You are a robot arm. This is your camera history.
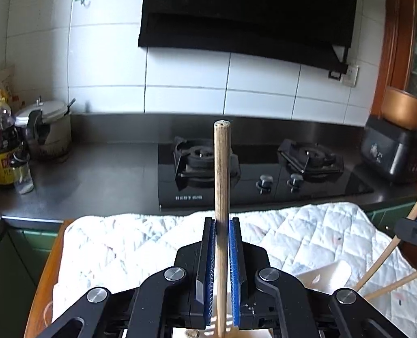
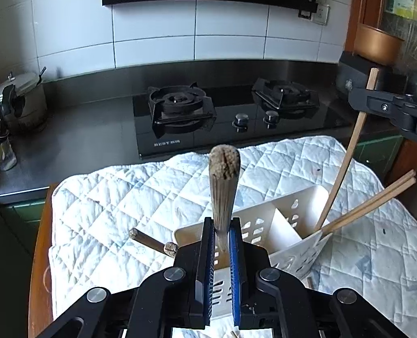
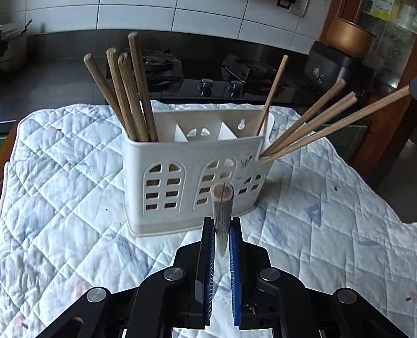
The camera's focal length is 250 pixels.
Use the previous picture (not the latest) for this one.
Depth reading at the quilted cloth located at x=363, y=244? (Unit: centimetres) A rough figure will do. It's about 38 centimetres away.
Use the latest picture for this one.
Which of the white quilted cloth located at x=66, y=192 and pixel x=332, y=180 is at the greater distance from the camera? Pixel x=332, y=180 is more distant.
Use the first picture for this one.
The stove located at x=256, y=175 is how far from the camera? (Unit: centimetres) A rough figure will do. Looks like 81 centimetres.
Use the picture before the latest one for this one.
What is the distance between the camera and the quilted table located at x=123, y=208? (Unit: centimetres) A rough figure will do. 45 centimetres.
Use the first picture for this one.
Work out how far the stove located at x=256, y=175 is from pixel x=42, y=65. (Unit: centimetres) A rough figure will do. About 95 centimetres.
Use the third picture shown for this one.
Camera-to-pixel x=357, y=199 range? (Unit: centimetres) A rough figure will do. It's roughly 45 centimetres from the lens.
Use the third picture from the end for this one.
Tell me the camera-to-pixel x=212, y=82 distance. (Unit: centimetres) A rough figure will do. About 97 centimetres from the camera.
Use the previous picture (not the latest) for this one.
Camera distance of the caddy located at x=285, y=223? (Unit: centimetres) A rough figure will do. It's 28 centimetres away.
